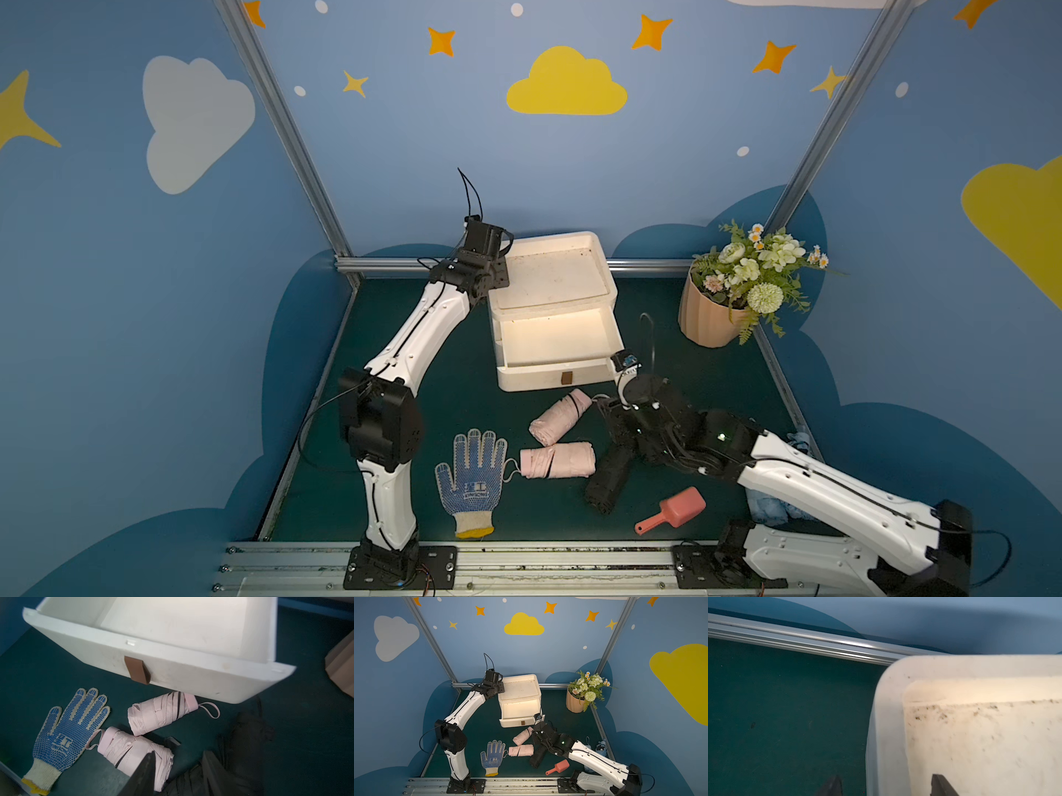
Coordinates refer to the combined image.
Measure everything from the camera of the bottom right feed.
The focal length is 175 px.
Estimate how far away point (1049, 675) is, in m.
0.12
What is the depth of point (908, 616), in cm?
31.1
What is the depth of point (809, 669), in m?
0.38
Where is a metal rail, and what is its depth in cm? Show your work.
Location: (775, 639)
Opposite edges: (789, 649), (792, 627)
Span in pixels = √((792 − 789)² + (649 − 627)²) = 22 px
Physical span ≈ 3.9 cm
Depth = focal length × physical span / span in pixels = 175 × 3.9 / 22 = 31.0 cm
